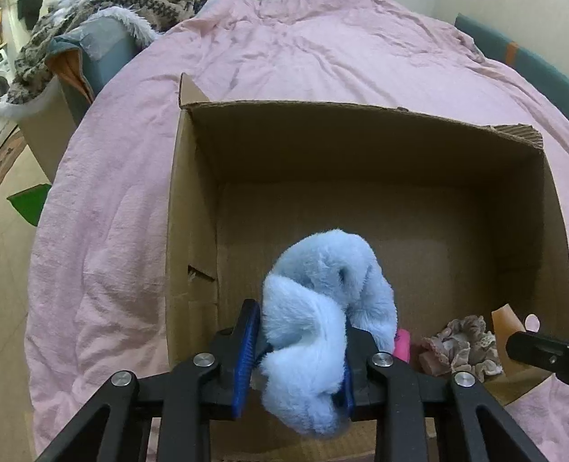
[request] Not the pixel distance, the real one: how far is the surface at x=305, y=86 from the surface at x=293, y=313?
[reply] 50.8 centimetres
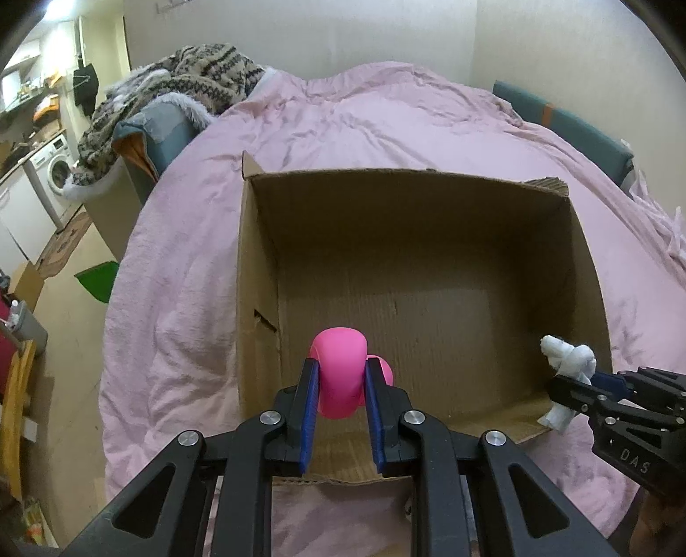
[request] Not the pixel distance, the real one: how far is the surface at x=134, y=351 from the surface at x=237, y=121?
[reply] 59.5 centimetres
